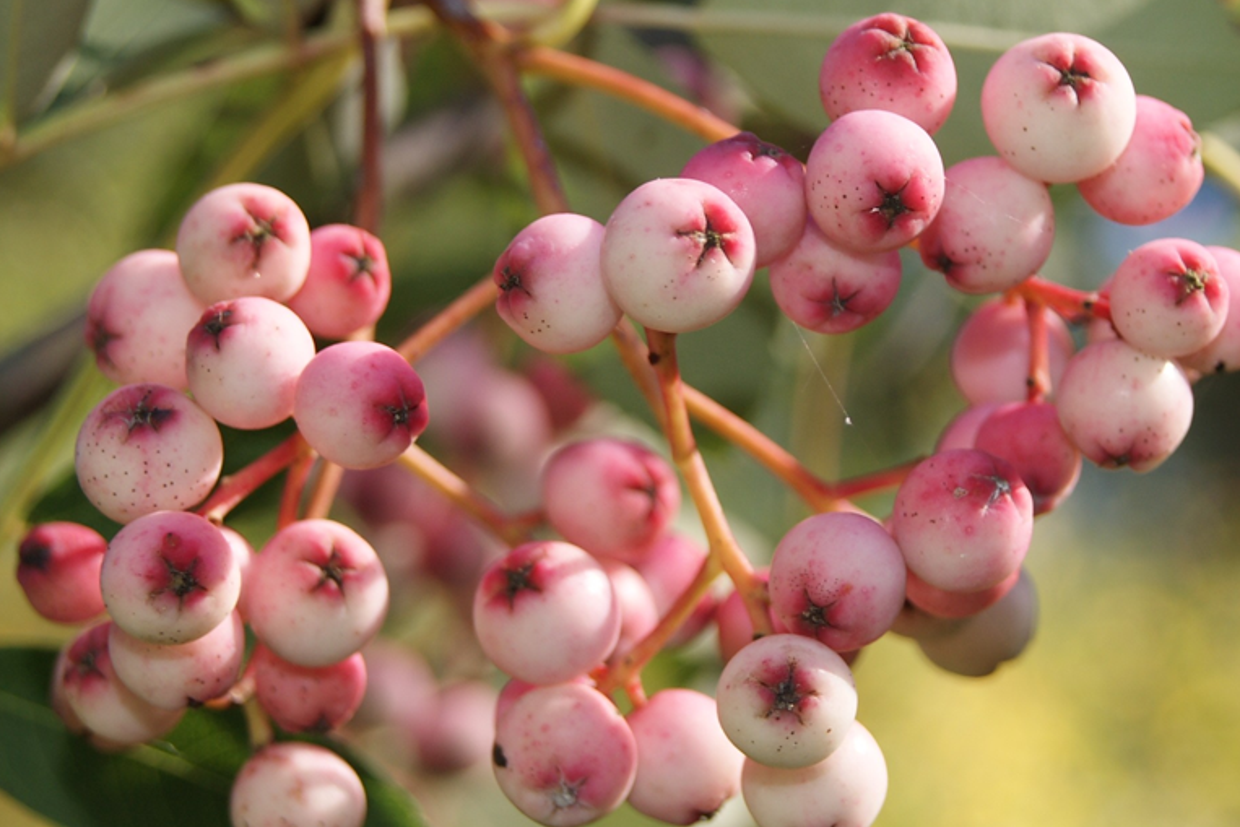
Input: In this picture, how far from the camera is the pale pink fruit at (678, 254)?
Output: ~11.8 centimetres
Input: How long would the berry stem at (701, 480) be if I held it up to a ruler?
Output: ~1.9 centimetres
